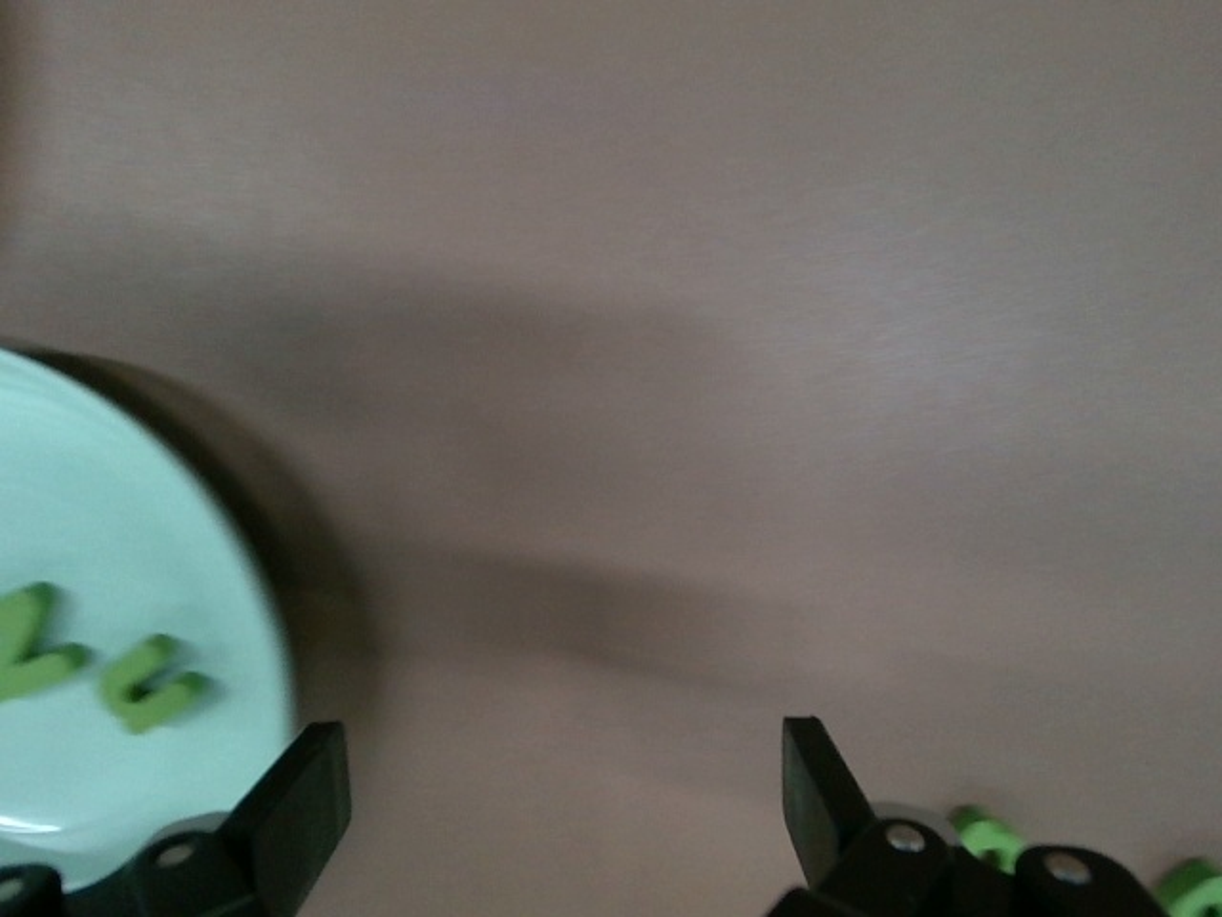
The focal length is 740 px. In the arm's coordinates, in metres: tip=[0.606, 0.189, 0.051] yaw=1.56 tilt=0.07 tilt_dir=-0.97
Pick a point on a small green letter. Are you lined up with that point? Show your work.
Small green letter: pixel (146, 707)
Going straight down, the gripper lands at: (587, 631)
Error right in the picture ≈ -0.130 m
Error up in the picture ≈ -0.018 m
Picture right, in the arm's axes = (cos(yaw), sin(yaw)) = (cos(1.56), sin(1.56)) = (0.011, 1.000)
Picture up, in the arm's axes = (-sin(yaw), cos(yaw)) = (-1.000, 0.011)
Move = error right × picture right + error up × picture up = -0.130 × (0.011, 1.000) + (-0.018) × (-1.000, 0.011) = (0.017, -0.130) m
Target = tip + move = (0.606, 0.189) + (0.017, -0.130) = (0.623, 0.059) m
Distance to move = √(0.017² + (-0.130)²) = 0.131 m
Lined up (within 0.02 m)? 0.131 ≥ 0.02, so no
